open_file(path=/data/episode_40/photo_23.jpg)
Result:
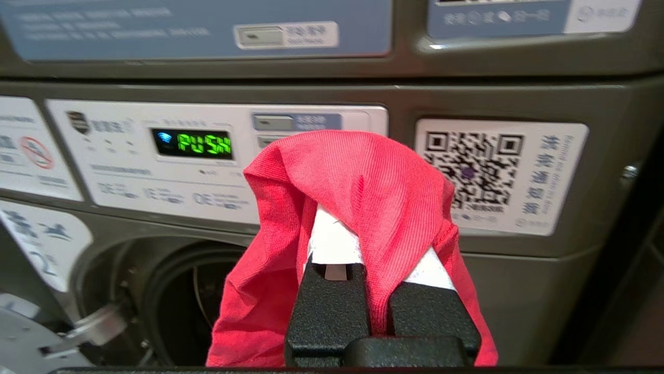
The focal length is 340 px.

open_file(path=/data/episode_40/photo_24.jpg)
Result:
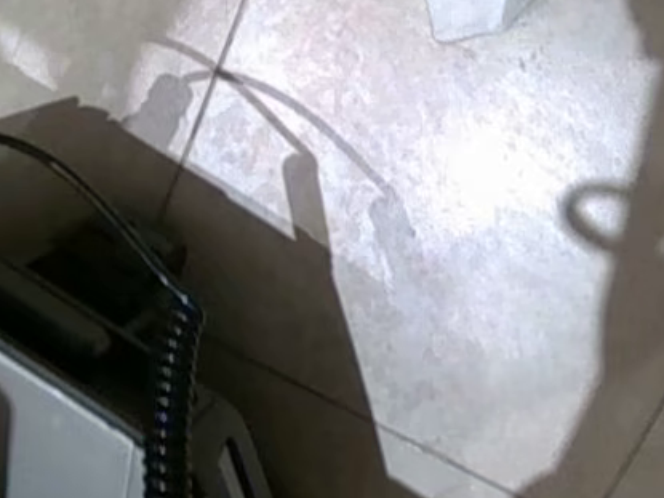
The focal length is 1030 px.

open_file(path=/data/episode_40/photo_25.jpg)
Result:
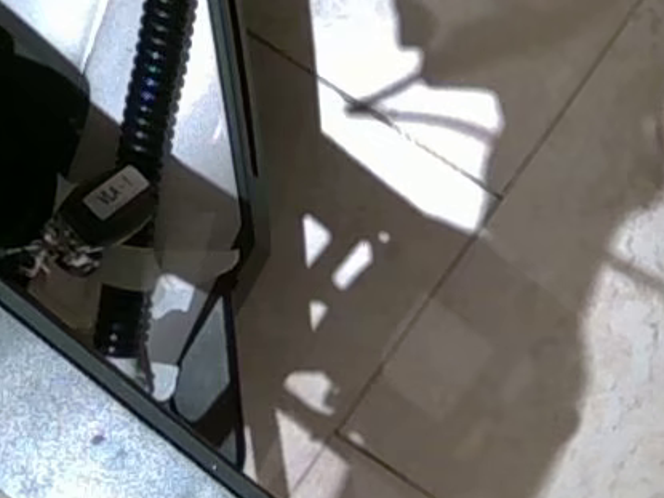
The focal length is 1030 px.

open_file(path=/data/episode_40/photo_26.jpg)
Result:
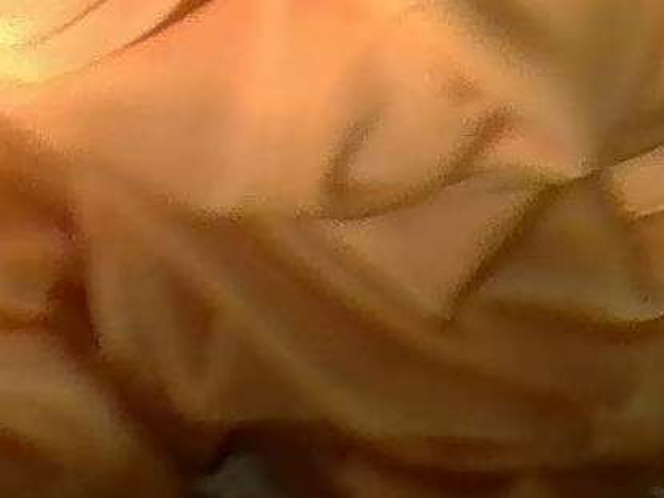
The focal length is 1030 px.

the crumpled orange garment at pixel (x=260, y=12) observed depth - 13.9 centimeters
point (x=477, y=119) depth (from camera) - 14.1 centimeters
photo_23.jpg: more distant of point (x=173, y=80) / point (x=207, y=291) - point (x=207, y=291)
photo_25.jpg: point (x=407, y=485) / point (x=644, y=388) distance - 18.7 centimeters
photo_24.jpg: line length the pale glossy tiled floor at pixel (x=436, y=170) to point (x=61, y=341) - 27.9 centimeters
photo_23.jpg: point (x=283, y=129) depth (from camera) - 23.5 centimeters
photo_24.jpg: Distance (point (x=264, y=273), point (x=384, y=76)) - 15.2 centimeters
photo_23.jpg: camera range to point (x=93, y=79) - 25.8 centimeters
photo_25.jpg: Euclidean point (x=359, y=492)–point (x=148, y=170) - 41.2 centimeters
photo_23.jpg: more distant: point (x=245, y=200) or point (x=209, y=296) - point (x=209, y=296)
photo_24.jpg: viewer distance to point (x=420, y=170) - 66.1 centimeters
